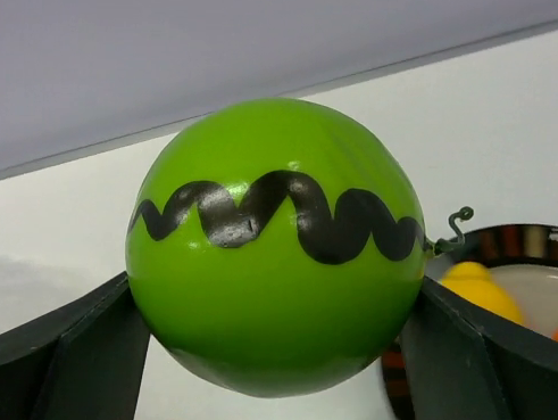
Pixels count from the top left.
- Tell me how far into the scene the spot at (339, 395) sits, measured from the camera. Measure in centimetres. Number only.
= 34
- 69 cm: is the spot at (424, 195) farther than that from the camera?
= no
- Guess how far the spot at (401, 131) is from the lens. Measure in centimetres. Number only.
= 49
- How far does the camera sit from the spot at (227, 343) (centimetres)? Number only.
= 10
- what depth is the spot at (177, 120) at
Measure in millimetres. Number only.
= 630
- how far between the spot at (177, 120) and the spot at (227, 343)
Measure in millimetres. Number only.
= 570
